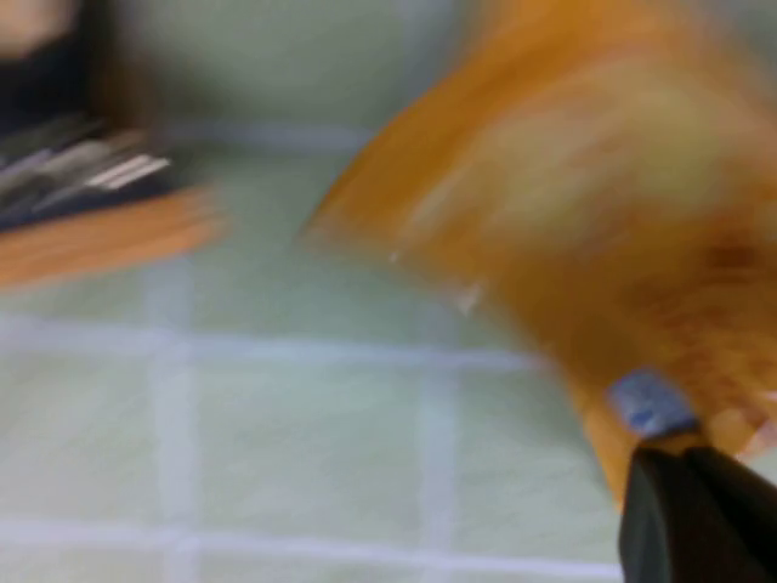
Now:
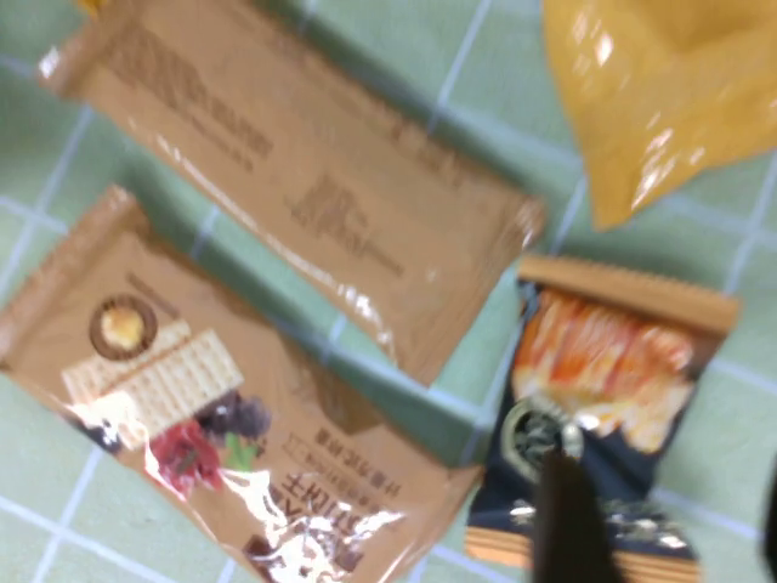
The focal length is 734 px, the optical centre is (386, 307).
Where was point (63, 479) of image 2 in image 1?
out of view
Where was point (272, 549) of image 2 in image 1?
out of view
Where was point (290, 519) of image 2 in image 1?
out of view
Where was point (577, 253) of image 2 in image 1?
out of view
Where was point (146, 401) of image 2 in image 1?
out of view
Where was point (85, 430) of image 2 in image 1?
out of view
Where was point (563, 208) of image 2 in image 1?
out of view
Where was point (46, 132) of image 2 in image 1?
out of view
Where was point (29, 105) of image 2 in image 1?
out of view
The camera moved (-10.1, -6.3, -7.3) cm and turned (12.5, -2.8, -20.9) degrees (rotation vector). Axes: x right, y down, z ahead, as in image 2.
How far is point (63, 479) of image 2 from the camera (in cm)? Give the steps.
Match in image 1: out of view, so can't triangulate
Estimated depth ≈ 21.7 cm
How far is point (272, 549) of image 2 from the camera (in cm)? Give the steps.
Match in image 1: out of view, so can't triangulate
Estimated depth ≈ 19.6 cm
